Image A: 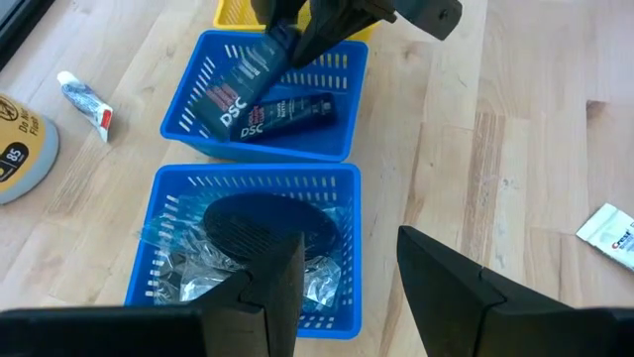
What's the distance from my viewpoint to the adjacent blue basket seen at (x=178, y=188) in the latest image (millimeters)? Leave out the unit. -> 249
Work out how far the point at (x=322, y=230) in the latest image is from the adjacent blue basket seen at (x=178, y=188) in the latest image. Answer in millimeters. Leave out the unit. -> 117
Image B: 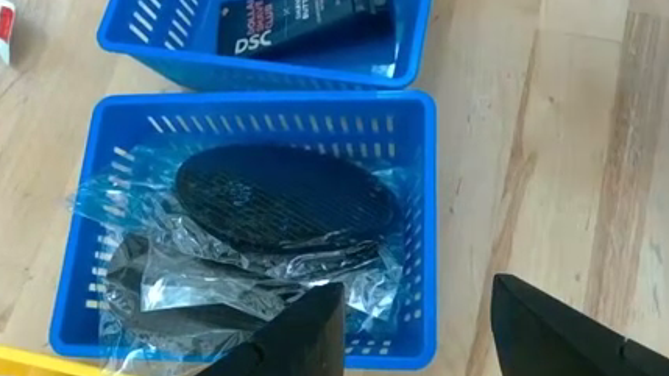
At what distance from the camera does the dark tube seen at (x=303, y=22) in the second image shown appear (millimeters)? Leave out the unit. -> 275
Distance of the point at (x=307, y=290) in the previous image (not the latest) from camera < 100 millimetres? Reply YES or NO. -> NO
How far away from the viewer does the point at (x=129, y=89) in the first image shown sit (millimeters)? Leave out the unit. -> 349
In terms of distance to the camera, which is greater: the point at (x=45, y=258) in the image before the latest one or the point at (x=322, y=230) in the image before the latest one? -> point at (x=45, y=258) in the image before the latest one
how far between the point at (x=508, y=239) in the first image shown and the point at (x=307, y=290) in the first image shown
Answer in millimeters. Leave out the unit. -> 167
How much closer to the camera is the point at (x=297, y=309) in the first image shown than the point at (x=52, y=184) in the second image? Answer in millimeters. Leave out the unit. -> 204
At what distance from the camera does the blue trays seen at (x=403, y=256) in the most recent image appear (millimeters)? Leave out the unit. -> 210
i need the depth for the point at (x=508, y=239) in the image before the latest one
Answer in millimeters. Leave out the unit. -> 252
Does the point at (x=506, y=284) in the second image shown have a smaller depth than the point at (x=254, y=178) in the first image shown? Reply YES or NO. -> YES
